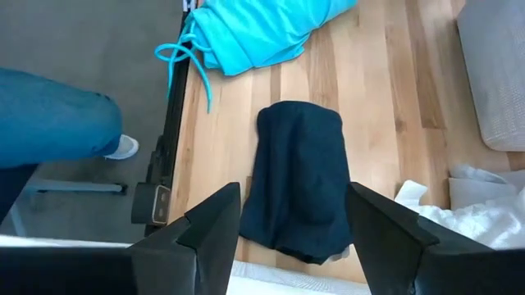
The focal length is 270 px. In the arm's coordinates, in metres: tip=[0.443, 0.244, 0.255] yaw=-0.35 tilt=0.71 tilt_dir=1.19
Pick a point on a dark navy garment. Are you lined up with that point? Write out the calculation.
Dark navy garment: at (299, 180)
Where the gripper would land if lowered straight down: (268, 227)
Error right in the image: about 0.036 m
Error up in the image: about 0.053 m
Image right, in the arm's axes = (cos(yaw), sin(yaw)) = (cos(-0.35), sin(-0.35)) = (0.939, -0.343)
Image up, in the arm's axes = (-sin(yaw), cos(yaw)) = (0.343, 0.939)
Move = error right * image right + error up * image up = 0.036 * (0.939, -0.343) + 0.053 * (0.343, 0.939) = (0.052, 0.037) m
Target = tip + move = (0.443, 0.244) + (0.052, 0.037) = (0.495, 0.281) m
Distance to move = sqrt(0.052^2 + 0.037^2) = 0.064 m
Lined up (within 0.02 m)? 0.064 >= 0.02, so no
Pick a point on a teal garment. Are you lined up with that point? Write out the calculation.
Teal garment: at (262, 29)
Where the gripper would land if lowered straight down: (268, 227)
Error right in the image: about -0.011 m
Error up in the image: about 0.273 m
Image right, in the arm's axes = (cos(yaw), sin(yaw)) = (cos(-0.35), sin(-0.35)) = (0.939, -0.343)
Image up, in the arm's axes = (-sin(yaw), cos(yaw)) = (0.343, 0.939)
Move = error right * image right + error up * image up = -0.011 * (0.939, -0.343) + 0.273 * (0.343, 0.939) = (0.083, 0.260) m
Target = tip + move = (0.443, 0.244) + (0.083, 0.260) = (0.526, 0.504) m
Distance to move = sqrt(0.083^2 + 0.260^2) = 0.273 m
Lined up (within 0.02 m)? 0.273 >= 0.02, so no
